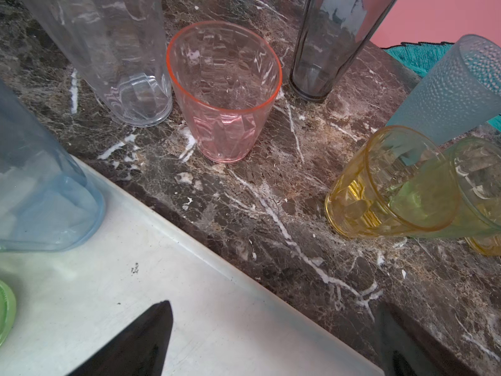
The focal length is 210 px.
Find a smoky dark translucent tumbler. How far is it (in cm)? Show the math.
Pixel: (340, 25)
Opposite edges: (303, 18), (356, 54)
Size in the image = √((356 - 303)² + (54 - 18)²) = 64 px
Actual size ≈ 6.8 cm
Distance = focal length · actual size / size in the image = 210 · 6.8 / 64 = 22.3 cm
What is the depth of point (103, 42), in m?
0.14
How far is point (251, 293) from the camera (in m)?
0.19
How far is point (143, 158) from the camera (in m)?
0.21
